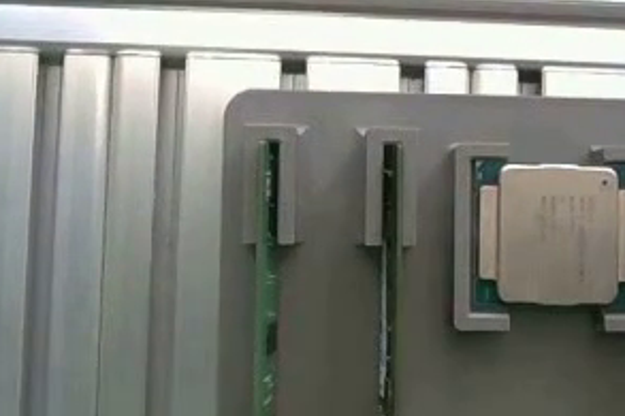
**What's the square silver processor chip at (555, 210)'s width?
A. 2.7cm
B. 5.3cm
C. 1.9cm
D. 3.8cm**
D. 3.8cm

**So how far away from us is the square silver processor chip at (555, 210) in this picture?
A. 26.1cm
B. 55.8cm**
A. 26.1cm

